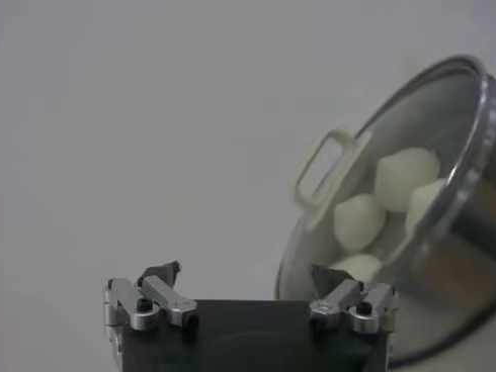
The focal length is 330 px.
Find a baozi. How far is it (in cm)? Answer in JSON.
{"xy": [402, 172], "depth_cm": 39.9}
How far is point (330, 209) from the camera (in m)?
0.467
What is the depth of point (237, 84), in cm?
69.3
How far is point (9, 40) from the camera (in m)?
0.677
